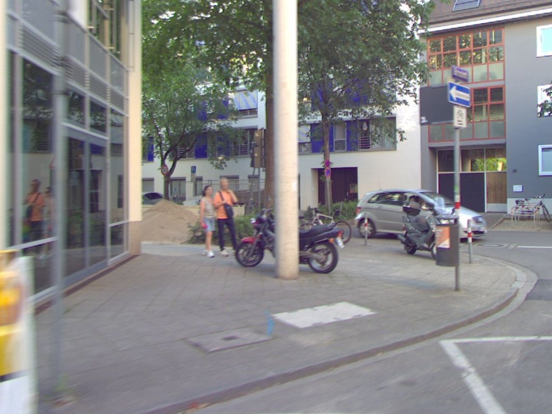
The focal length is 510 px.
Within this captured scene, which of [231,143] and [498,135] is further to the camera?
[231,143]

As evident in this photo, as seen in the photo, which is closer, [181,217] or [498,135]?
[181,217]

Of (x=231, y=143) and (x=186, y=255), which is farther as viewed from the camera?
(x=231, y=143)

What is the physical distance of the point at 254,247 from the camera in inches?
385

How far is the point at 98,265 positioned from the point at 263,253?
3.01 metres

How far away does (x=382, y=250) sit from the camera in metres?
13.2

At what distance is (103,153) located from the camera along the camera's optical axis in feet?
31.9

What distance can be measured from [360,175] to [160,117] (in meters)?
12.0

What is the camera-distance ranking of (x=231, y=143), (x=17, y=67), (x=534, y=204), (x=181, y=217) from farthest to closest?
(x=231, y=143)
(x=534, y=204)
(x=181, y=217)
(x=17, y=67)

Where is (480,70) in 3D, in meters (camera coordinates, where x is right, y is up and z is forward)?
(10.92, 6.96, 26.73)

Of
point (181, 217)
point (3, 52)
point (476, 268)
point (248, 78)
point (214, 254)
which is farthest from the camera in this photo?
point (181, 217)

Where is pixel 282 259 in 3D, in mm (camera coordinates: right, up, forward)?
(117, -839, 8625)

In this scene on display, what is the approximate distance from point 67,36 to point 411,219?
33.9 ft

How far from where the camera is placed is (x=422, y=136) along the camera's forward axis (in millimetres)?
28418

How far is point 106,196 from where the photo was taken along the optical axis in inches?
384

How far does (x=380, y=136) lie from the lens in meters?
29.9

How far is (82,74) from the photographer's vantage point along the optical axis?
8439 mm

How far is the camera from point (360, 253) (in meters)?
12.3

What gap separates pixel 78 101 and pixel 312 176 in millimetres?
24467

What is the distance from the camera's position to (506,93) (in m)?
26.1

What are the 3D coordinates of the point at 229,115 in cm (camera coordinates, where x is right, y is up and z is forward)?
(-291, 556, 3218)

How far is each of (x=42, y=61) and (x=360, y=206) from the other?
40.1 feet

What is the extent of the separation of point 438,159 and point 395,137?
21.3 feet
